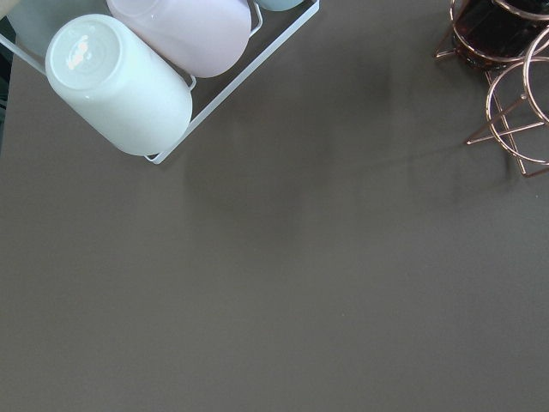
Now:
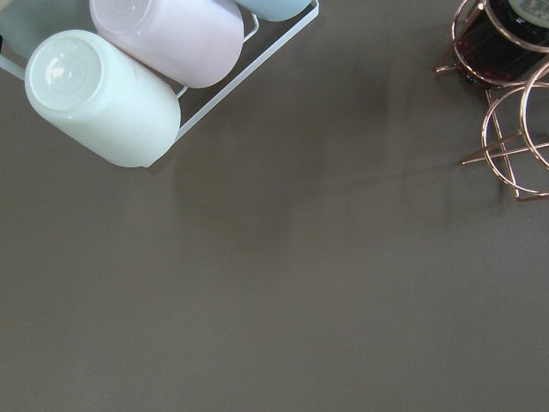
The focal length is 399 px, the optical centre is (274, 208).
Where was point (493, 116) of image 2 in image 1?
[494, 94]
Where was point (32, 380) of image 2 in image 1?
[47, 381]
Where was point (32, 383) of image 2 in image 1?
[47, 384]
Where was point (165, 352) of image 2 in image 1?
[182, 346]
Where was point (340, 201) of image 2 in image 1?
[350, 186]
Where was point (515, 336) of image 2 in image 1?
[533, 313]
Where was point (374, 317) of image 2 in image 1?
[390, 300]
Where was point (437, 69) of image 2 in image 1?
[437, 55]
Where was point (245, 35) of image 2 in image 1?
[252, 30]
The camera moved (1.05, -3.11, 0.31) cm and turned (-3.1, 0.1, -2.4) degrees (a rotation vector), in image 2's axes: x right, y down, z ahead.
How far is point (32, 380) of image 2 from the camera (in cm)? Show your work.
In image 1: (47, 381)
Lens distortion: small
Corrected for the turn = (47, 381) rotated by (3.1, -0.1, 2.4) degrees = (44, 347)
Shift in y = 347 − 380 = -33 px
Pixels from centre = 347 − 208 = 139 px
Depth = (focal length × move down − pixels from centre × move ahead) ÷ shift = (399 × (-3.11) − 139 × 0.31) ÷ (-33) = (-1240.89 − 43.09) ÷ (-33) = -1283.98 ÷ (-33) = 38.9 cm
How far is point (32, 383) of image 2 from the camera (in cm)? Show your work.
In image 1: (47, 384)
Lens distortion: small
Corrected for the turn = (47, 384) rotated by (3.1, -0.1, 2.4) degrees = (44, 350)
Shift in y = 350 − 383 = -33 px
Pixels from centre = 350 − 208 = 142 px
Depth = (focal length × move down − pixels from centre × move ahead) ÷ shift = (399 × (-3.11) − 142 × 0.31) ÷ (-33) = (-1240.89 − 44.02) ÷ (-33) = -1284.91 ÷ (-33) = 38.9 cm
